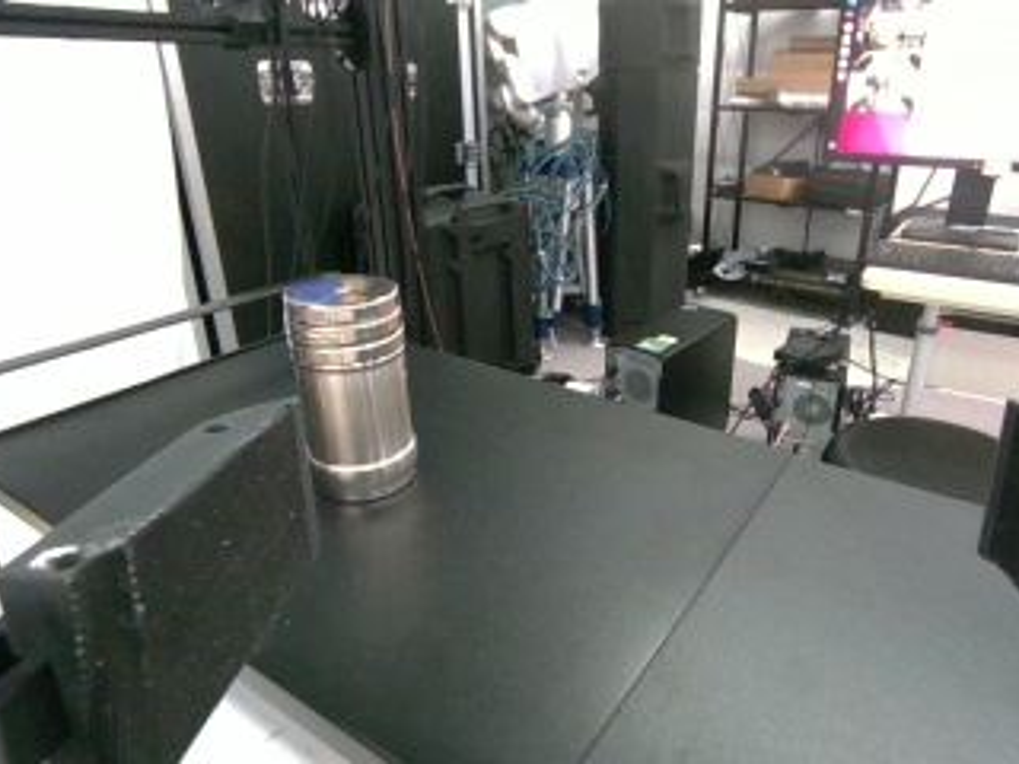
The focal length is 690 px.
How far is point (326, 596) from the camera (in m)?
0.217
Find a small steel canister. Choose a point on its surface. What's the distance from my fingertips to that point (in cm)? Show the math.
Where the fingertips would meet: pixel (636, 420), depth ≈ 11.2 cm
Small steel canister: pixel (342, 310), depth ≈ 23.4 cm
Forward = object depth - fingertip depth = 23.4 - 11.2 = 12.2 cm
Right of the fingertips ≈ -9.0 cm
Down from the fingertips ≈ -3.0 cm
Total distance = sqrt(forward^2 + right^2 + down^2) = sqrt(12.2^2 + (-9.0)^2 + (-3.0)^2) = 15.5 cm
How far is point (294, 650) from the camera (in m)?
0.198
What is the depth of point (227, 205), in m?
1.801
